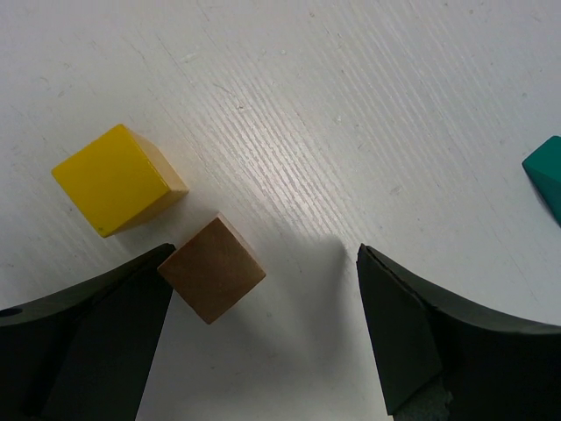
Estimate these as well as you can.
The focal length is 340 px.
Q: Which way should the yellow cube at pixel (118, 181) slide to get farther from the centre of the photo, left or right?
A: left
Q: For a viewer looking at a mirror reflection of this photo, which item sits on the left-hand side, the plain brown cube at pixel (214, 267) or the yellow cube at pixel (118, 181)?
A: the plain brown cube
